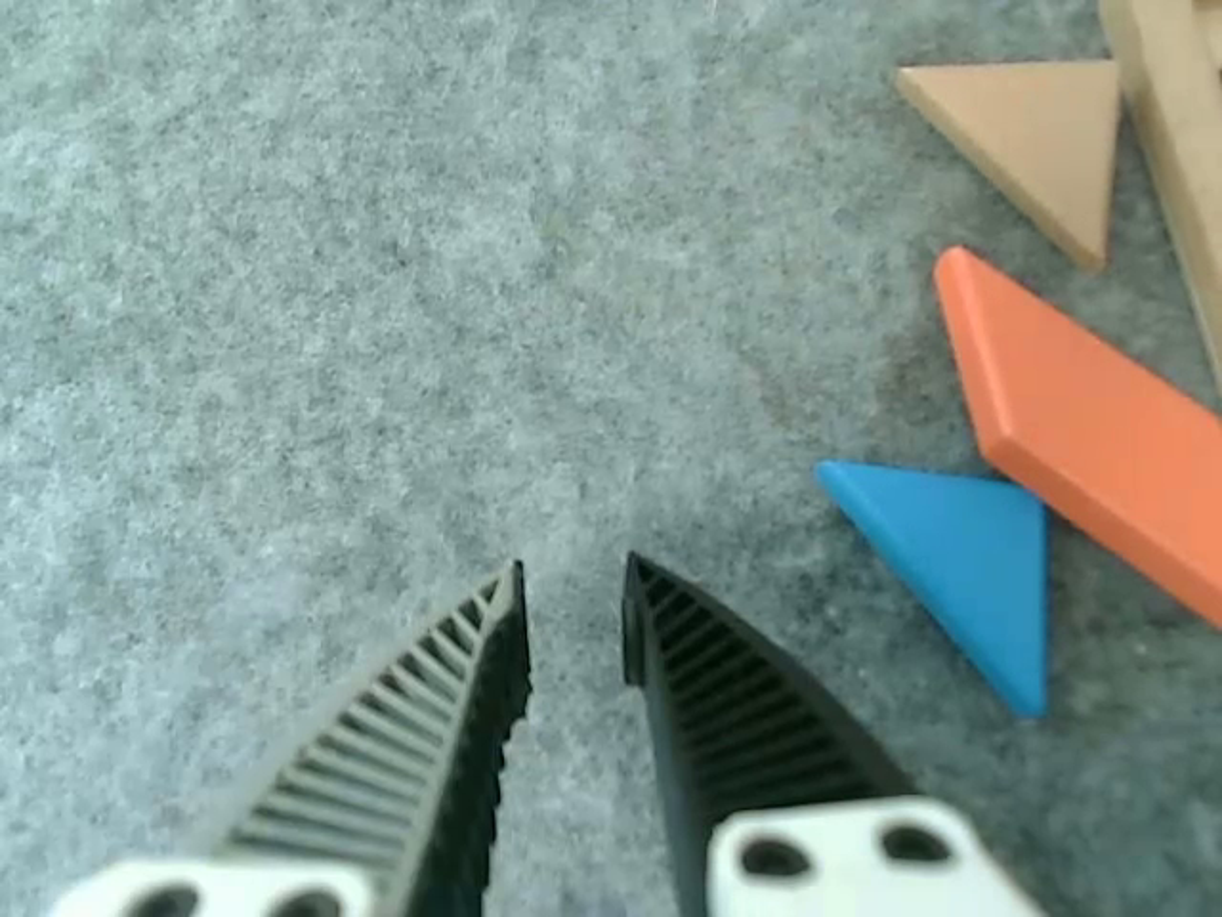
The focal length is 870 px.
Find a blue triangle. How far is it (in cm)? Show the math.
Pixel: (965, 574)
Edges: (920, 598), (1037, 499)
Apparent size = sqrt((1037 - 920)^2 + (598 - 499)^2) = 153 px
Physical size ≈ 2.2 cm
Distance from the camera = focal length * physical size / apparent size = 870 * 2.2 / 153 = 12.5 cm
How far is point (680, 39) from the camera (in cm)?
14.3
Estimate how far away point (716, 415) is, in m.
0.133
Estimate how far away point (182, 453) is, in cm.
14.3
